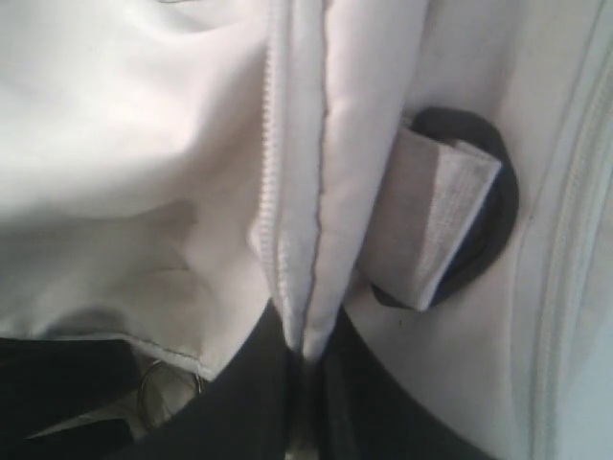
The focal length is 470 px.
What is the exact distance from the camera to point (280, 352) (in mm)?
89

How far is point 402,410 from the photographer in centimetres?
7.2

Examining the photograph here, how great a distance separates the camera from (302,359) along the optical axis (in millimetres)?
97

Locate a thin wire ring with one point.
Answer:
(168,384)

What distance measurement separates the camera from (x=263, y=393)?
0.075m

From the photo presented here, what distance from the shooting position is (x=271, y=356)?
0.087 m

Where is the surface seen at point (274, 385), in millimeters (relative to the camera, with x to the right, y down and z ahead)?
(-5, 29, 78)

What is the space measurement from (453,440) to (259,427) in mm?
26

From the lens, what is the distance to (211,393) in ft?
0.244

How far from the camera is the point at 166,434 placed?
6.2cm

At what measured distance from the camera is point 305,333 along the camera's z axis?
9.7 cm

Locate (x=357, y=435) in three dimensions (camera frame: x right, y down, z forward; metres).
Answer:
(0.007, 0.030, 0.064)
